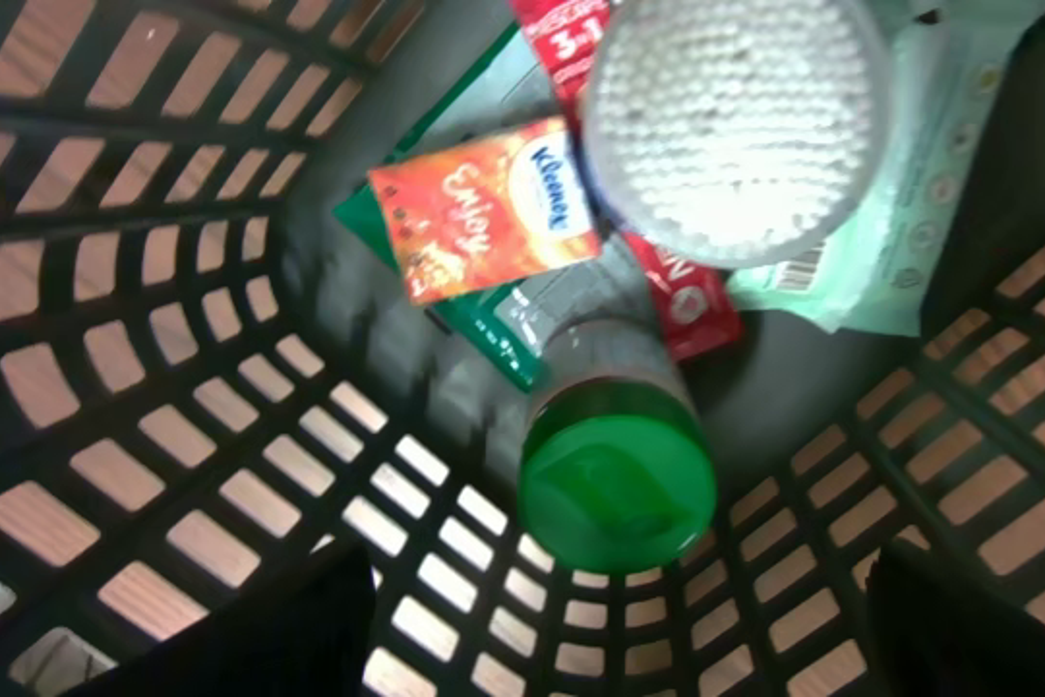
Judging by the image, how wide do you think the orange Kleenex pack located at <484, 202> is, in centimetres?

about 5.0 cm

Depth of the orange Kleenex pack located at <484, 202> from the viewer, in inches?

about 8.8 in

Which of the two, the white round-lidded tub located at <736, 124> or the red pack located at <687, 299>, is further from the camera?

the red pack

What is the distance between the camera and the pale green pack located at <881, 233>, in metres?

about 0.239 m

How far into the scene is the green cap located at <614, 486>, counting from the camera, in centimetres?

about 20.7 cm

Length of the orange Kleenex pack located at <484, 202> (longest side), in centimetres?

about 7.3 cm

